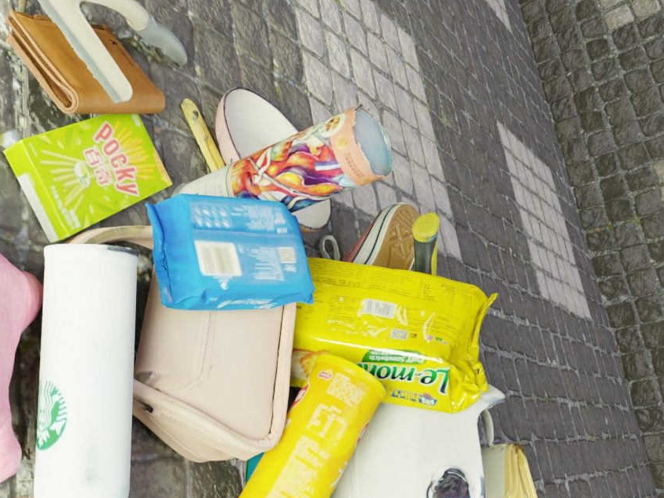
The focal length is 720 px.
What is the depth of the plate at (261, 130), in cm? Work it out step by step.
Edge pixels: (217, 107), (330, 204)
True span parallel to the image plane: about 17.4 cm
Span in pixels = sqrt((330 - 217)^2 + (204 - 107)^2) = 149 px
Depth = focal length * true span / span in pixels = 720 * 17.4 / 149 = 84.1 cm
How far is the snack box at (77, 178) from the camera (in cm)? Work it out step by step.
Edge pixels: (26, 198), (149, 135)
True span parallel to the image plane: about 12.2 cm
Span in pixels = sqrt((149 - 26)^2 + (198 - 135)^2) = 138 px
Depth = focal length * true span / span in pixels = 720 * 12.2 / 138 = 63.7 cm
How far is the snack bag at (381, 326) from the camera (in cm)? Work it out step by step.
Edge pixels: (292, 352), (488, 385)
True span parallel to the image plane: about 20.6 cm
Span in pixels = sqrt((488 - 292)^2 + (385 - 352)^2) = 199 px
Depth = focal length * true span / span in pixels = 720 * 20.6 / 199 = 74.5 cm
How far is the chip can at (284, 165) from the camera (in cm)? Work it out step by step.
Edge pixels: (181, 193), (367, 111)
True span parallel to the image plane: about 19.3 cm
Span in pixels = sqrt((367 - 181)^2 + (193 - 111)^2) = 203 px
Depth = focal length * true span / span in pixels = 720 * 19.3 / 203 = 68.5 cm
